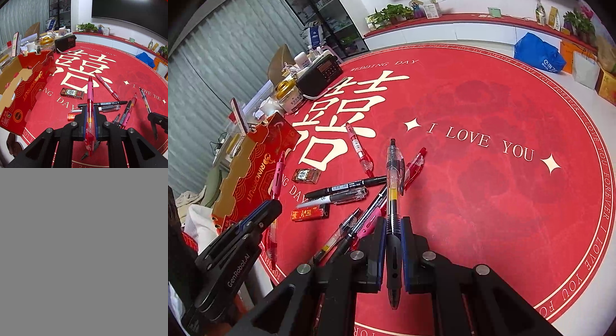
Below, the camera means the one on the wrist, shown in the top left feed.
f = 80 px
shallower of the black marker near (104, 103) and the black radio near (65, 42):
the black marker
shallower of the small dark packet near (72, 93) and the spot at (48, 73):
the small dark packet near (72, 93)
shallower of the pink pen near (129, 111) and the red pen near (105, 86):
the pink pen
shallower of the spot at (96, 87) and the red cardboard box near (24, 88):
the red cardboard box near (24, 88)
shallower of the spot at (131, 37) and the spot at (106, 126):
the spot at (106, 126)
